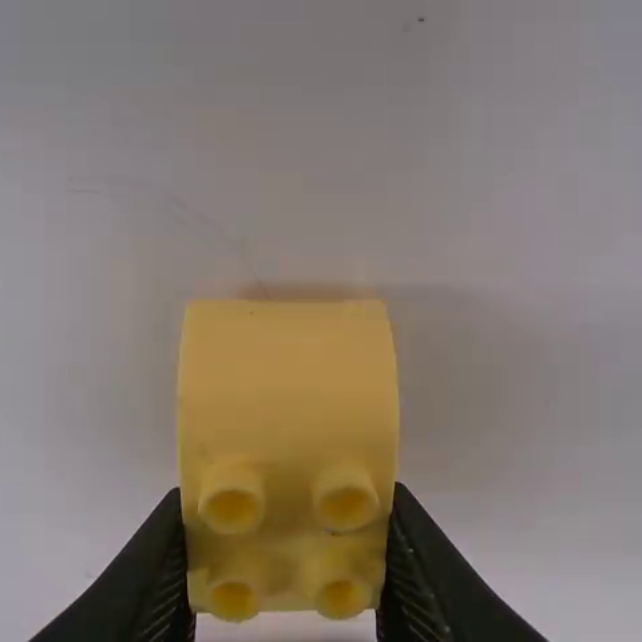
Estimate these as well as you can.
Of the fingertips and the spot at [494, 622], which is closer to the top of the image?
the fingertips

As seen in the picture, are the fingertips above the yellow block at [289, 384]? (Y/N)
N

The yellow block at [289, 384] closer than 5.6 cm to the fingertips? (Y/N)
Y

